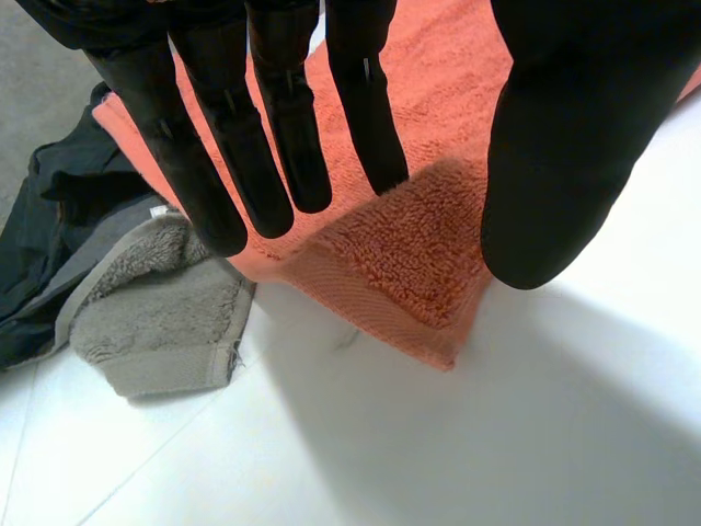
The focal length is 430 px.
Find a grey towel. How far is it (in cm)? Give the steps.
Pixel: (157, 317)
Endpoints: (110, 382), (218, 262)
Size in the image = √((218 − 110)² + (382 − 262)²) = 161 px
True size ≈ 8.3 cm
Distance from the camera = focal length × true size / size in the image = 430 × 8.3 / 161 = 22.2 cm
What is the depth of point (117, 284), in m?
0.251
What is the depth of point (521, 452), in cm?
12.7
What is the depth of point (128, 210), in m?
0.275
